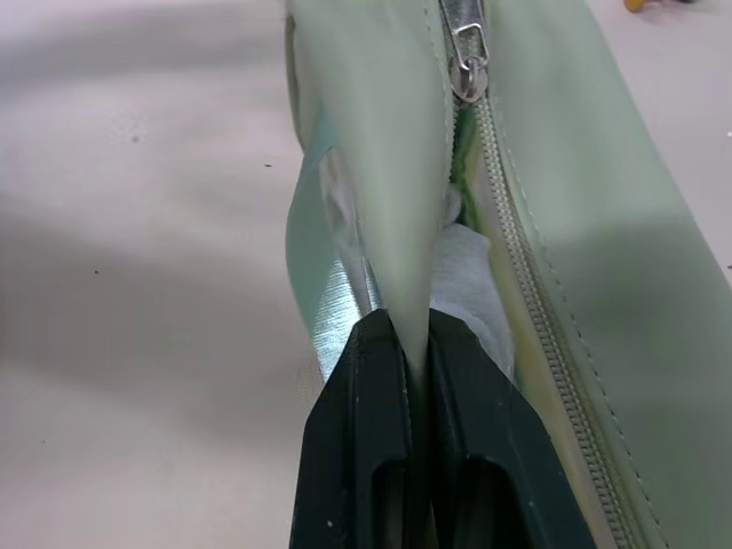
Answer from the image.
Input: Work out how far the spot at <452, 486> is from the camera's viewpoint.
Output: 6.2 centimetres
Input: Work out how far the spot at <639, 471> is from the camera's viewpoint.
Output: 9.7 centimetres
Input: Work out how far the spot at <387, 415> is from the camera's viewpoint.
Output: 6.3 centimetres
